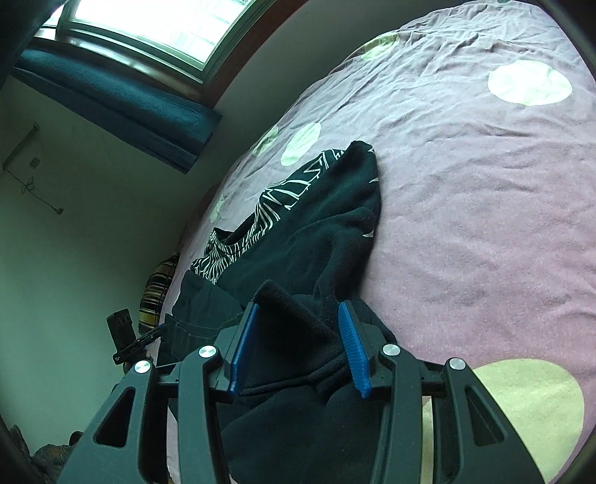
distance from camera to the point at (157,85) = 56.7 centimetres
d(the striped cushion at (156,293), the bedsheet at (484,185)) = 106.6 centimetres
depth difference (the sweatshirt at (335,223) farther than the bedsheet at (484,185)) = 6.4 centimetres
3D dist the sweatshirt at (335,223) to the point at (168,187) = 121.9 centimetres
the striped cushion at (156,293) depth (from camera) = 83.7 centimetres
closest between the point at (360,150) and the point at (339,375) = The point at (339,375)
the point at (138,205) distance to camera = 114.6 centimetres
